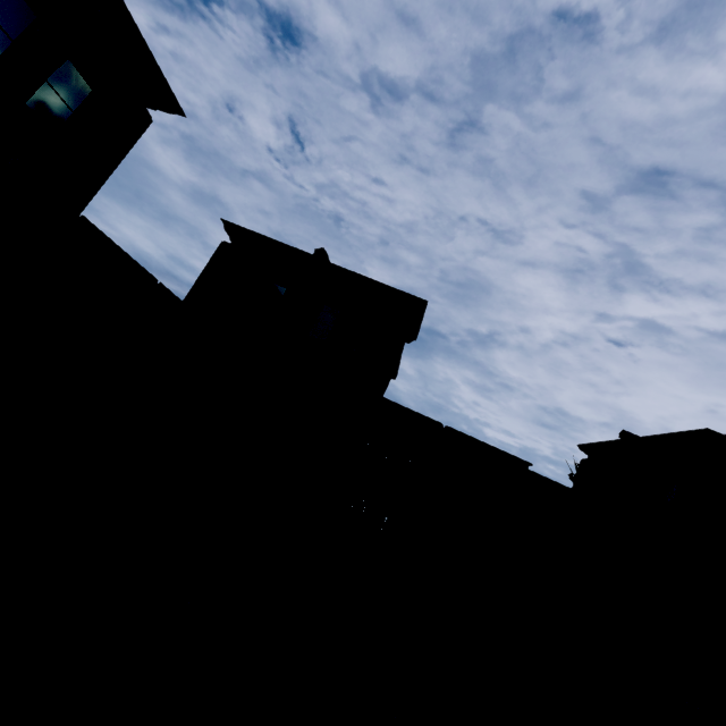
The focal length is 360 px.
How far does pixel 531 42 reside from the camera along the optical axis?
250 feet

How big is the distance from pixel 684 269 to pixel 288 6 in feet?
330

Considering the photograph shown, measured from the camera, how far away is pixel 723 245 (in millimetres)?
72938

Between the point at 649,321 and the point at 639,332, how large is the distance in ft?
9.93

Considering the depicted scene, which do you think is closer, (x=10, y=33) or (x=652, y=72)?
(x=10, y=33)

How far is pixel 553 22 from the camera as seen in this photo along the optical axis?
244ft

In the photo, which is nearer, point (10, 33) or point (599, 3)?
point (10, 33)

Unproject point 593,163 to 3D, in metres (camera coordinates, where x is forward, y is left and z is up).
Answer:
(79.12, -50.32, 43.40)

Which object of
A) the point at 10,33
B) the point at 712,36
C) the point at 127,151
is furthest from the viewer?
the point at 712,36

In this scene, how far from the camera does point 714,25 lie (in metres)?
67.2

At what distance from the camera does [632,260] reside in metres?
79.3

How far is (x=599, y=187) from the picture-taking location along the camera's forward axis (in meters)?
79.7

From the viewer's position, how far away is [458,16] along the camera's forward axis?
7694 cm

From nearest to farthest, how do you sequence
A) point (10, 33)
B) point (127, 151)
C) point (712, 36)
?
point (10, 33), point (127, 151), point (712, 36)

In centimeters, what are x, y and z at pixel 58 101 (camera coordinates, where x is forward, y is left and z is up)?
(1012, 849, 729)

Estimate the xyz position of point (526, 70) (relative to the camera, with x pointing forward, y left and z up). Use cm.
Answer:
(7800, -3522, 6277)

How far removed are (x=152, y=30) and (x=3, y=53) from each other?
97.5m

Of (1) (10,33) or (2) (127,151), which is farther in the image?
(2) (127,151)

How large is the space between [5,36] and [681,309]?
333 feet

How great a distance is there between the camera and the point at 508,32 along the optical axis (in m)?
76.5

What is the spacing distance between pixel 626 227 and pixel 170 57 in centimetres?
10496

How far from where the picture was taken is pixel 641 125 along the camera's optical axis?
75.0 metres

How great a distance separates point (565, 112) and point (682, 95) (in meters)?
20.4
